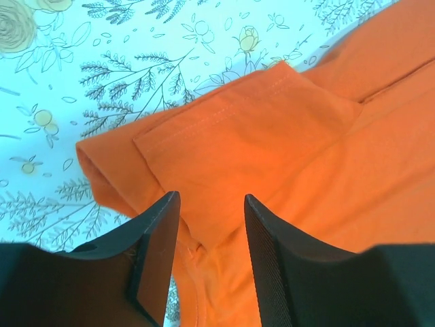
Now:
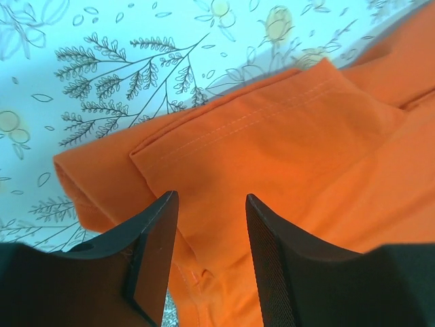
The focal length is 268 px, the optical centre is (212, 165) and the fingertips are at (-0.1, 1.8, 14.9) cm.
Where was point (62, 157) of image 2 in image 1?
[84, 143]
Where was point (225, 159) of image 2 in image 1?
[211, 145]
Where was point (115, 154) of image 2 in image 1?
[123, 141]
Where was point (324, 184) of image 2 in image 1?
[297, 168]
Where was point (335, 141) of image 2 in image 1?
[302, 129]
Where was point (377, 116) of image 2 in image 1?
[334, 107]
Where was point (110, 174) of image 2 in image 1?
[119, 156]
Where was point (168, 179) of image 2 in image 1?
[164, 160]
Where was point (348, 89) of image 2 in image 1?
[304, 84]
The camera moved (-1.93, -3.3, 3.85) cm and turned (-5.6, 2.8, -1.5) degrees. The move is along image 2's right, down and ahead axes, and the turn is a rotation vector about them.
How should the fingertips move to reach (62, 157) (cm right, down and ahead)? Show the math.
Same point in image 1: (84, 143)
Lens distortion: small
Without the rotation = (84, 143) rotated by (5.6, -2.8, 1.5) degrees = (67, 112)
Disparity in y = 112 - 157 = -45 px
Pixels from centre = 112 - 165 = -53 px
Depth = (focal length · move down - pixels from centre · move ahead) / disparity = (268 · (-3.3) - (-53) · 3.85) / (-45) = (-884.4 - (-204.05)) / (-45) = -680.35 / (-45) = 15.1 cm
Right of the camera = (x - centre x) · depth / focal length = (62 - 212) · 15.1 / 268 = -8.5 cm
Down from the camera = (y - centre y) · depth / focal length = (157 - 165) · 15.1 / 268 = -0.5 cm
Offset = (right, down, depth) - fingertips = (-8.5, -0.5, 15.1) - (-0.1, 1.8, 14.9) = (-8.4, -2.3, 0.2) cm
Would the fingertips close on that exact spot? no
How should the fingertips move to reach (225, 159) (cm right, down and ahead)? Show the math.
Same point in image 1: (211, 145)
Lens distortion: small
Without the rotation = (211, 145) rotated by (5.6, -2.8, 1.5) degrees = (199, 118)
Disparity in y = 118 - 159 = -41 px
Pixels from centre = 118 - 165 = -47 px
Depth = (focal length · move down - pixels from centre · move ahead) / disparity = (268 · (-3.3) - (-47) · 3.85) / (-41) = (-884.4 - (-180.95)) / (-41) = -703.45 / (-41) = 17.2 cm
Right of the camera = (x - centre x) · depth / focal length = (225 - 212) · 17.2 / 268 = 0.8 cm
Down from the camera = (y - centre y) · depth / focal length = (159 - 165) · 17.2 / 268 = -0.4 cm
Offset = (right, down, depth) - fingertips = (0.8, -0.4, 17.2) - (-0.1, 1.8, 14.9) = (0.9, -2.2, 2.3) cm
Would the fingertips close on that exact spot? no
